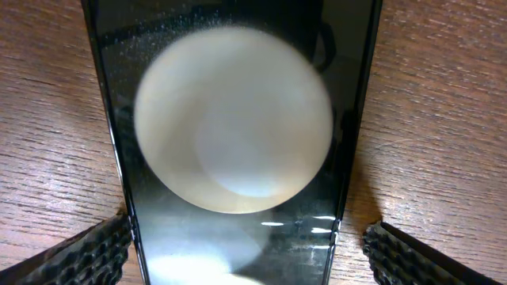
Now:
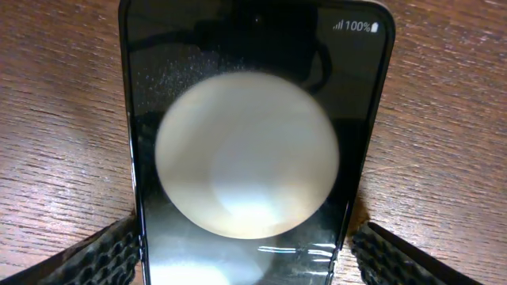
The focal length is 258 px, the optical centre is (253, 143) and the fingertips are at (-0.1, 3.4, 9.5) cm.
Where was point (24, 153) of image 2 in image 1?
[18, 127]
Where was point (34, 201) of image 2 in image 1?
[32, 178]
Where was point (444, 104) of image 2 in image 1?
[471, 69]
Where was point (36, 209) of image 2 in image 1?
[35, 187]
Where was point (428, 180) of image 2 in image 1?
[449, 153]
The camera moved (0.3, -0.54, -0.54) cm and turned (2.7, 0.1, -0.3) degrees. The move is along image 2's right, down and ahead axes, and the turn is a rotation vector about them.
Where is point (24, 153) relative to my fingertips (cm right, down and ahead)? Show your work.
Same point in image 1: (18, 127)
Lens distortion: small
With the camera's turn undone = (18, 127) rotated by (-2.7, -0.1, 0.3) degrees = (18, 138)
Disparity in y = 138 - 153 = -15 px
Pixels from centre = 138 - 143 = -5 px
Depth = (focal length × move down - pixels from centre × move ahead) / disparity = (258 × (-0.54) - (-5) × (-0.54)) / (-15) = (-139.32 - 2.7) / (-15) = -142.02 / (-15) = 9.5 cm
Right of the camera ≈ -8.6 cm
Down from the camera ≈ 0.4 cm
From the fingertips = (right, down, depth) - fingertips = (-8.6, 0.4, 9.5) - (-0.1, 3.4, 9.5) = (-8.5, -3.0, 0.0) cm
Between the fingers? no
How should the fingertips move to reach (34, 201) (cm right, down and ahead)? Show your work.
Same point in image 1: (32, 178)
Lens distortion: small
With the camera's turn undone = (32, 178) rotated by (-2.7, -0.1, 0.3) degrees = (29, 189)
Disparity in y = 189 - 201 = -12 px
Pixels from centre = 189 - 143 = 46 px
Depth = (focal length × move down - pixels from centre × move ahead) / disparity = (258 × (-0.54) - 46 × (-0.54)) / (-12) = (-139.32 - (-24.84)) / (-12) = -114.48 / (-12) = 9.5 cm
Right of the camera ≈ -8.2 cm
Down from the camera ≈ 2.2 cm
From the fingertips = (right, down, depth) - fingertips = (-8.2, 2.2, 9.5) - (-0.1, 3.4, 9.5) = (-8.1, -1.2, 0.0) cm
Between the fingers? no
